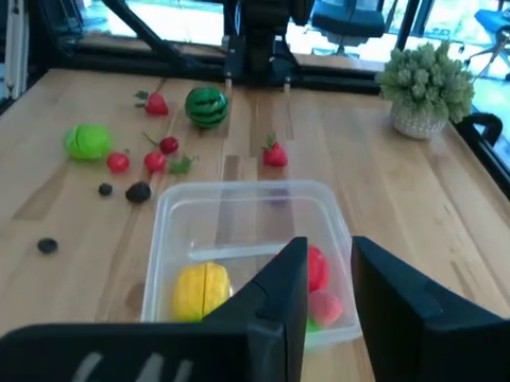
### Does moving the green fruit at (206, 104) to where the yellow ribbed toy fruit at (202, 285) is mean moving it farther from the camera or closer to the camera?
Closer.

### In the camera image, is the yellow ribbed toy fruit at (202, 285) up or down from the green fruit at (206, 104)?
Down.

### The gripper's maximum opening is 4 cm. Is the green fruit at (206, 104) narrow enough to go between the fingers? Reply YES or NO.
NO.

